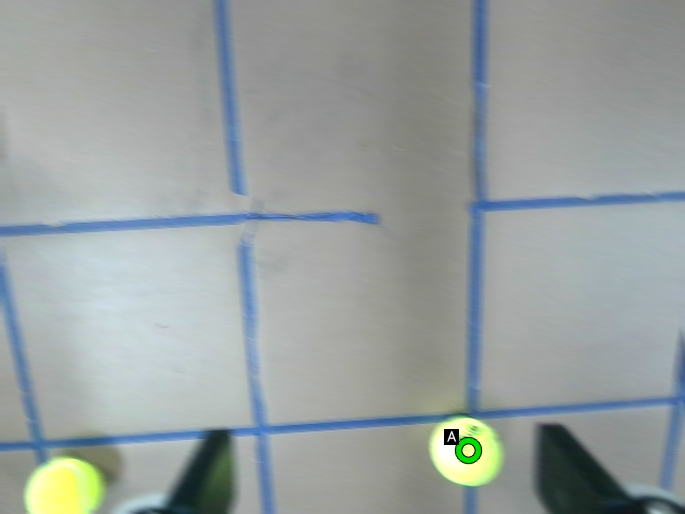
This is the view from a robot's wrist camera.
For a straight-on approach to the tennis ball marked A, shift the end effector 112 mm right and 174 mm down.
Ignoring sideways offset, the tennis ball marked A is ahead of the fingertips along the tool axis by 333 mm.
